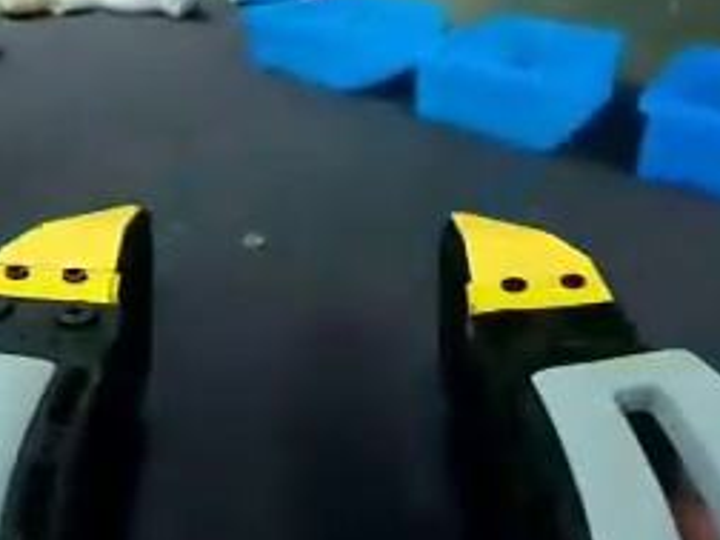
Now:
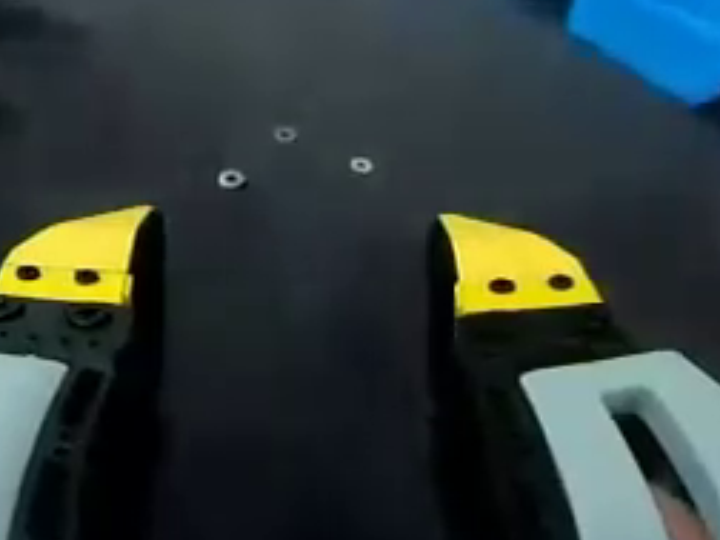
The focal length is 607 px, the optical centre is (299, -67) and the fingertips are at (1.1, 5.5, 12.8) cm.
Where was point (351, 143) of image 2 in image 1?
[237, 228]
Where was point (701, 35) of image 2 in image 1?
[542, 88]
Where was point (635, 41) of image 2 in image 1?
[484, 109]
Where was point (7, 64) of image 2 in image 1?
out of view
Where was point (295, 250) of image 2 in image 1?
[202, 314]
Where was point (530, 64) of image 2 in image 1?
[388, 148]
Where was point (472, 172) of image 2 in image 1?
[356, 236]
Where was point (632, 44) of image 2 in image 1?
[482, 112]
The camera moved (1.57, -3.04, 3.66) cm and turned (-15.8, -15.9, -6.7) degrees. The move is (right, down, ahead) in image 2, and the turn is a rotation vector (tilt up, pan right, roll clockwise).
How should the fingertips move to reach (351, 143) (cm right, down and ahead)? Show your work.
Same point in image 1: (237, 228)
Lens distortion: too large to triangulate
Depth by eye: about 25.9 cm
Right of the camera: about 2.3 cm
Down from the camera: about 9.4 cm
Offset = (right, down, depth) - fingertips = (2.3, 9.4, 25.9) - (1.1, 5.5, 12.8) = (1.2, 3.9, 13.1) cm
Between the fingers? no
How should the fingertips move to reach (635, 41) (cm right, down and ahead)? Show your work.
Same point in image 1: (484, 109)
Lens distortion: large, but it has little effect on this depth
With the camera's turn undone = (484, 109) rotated by (15.8, 15.9, 6.7) degrees = (661, -21)
Parallax in y = -21 - 41 = -62 px
Pixels from centre = -21 - (-67) = 46 px
Depth = (focal length * move down - pixels from centre * move ahead) / parallax = (607 * (-3.04) - 46 * 3.66) / (-62) = (-1845.28 - 168.36) / (-62) = -2013.64 / (-62) = 32.5 cm
Right of the camera: about 20.4 cm
Down from the camera: about 6.6 cm
Offset = (right, down, depth) - fingertips = (20.4, 6.6, 32.5) - (1.1, 5.5, 12.8) = (19.3, 1.1, 19.7) cm
Between the fingers? no
